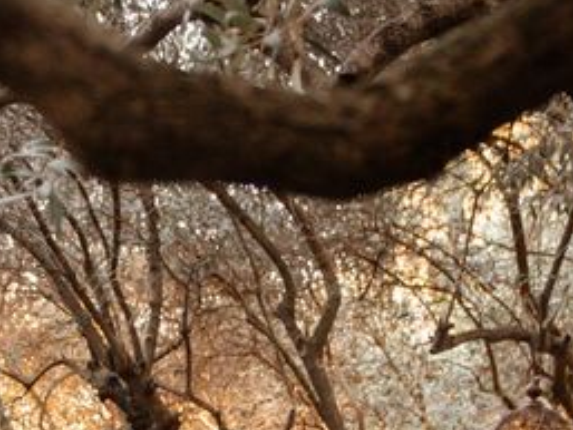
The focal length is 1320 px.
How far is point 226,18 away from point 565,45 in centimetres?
82

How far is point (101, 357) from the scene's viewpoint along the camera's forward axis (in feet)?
20.5

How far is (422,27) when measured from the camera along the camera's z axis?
2.76 metres

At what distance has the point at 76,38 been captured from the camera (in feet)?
3.88

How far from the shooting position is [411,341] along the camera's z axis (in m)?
12.0

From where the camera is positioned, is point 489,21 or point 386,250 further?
point 386,250

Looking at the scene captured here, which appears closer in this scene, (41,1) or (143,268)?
(41,1)

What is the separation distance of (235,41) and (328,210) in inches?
192

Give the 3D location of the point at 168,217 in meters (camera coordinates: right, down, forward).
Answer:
(-0.66, 0.01, 7.40)

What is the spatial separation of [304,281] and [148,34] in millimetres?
5452

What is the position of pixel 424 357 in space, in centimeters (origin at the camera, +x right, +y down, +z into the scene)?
(107, 111, 1059)

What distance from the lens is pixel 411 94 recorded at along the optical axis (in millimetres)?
1315

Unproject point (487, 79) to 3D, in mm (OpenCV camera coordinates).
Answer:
(194, -132, 1297)

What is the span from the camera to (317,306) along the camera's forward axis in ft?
26.5

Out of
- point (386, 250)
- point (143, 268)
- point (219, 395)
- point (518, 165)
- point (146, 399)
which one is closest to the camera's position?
point (518, 165)

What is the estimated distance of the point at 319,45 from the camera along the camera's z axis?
457 cm

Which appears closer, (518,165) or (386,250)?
(518,165)

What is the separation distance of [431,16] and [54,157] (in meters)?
0.85

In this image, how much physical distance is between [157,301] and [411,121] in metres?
4.79

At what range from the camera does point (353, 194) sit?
1.35m

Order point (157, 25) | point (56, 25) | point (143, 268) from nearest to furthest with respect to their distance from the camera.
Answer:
point (56, 25)
point (157, 25)
point (143, 268)

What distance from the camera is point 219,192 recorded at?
497cm

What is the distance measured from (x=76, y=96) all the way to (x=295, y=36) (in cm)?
90
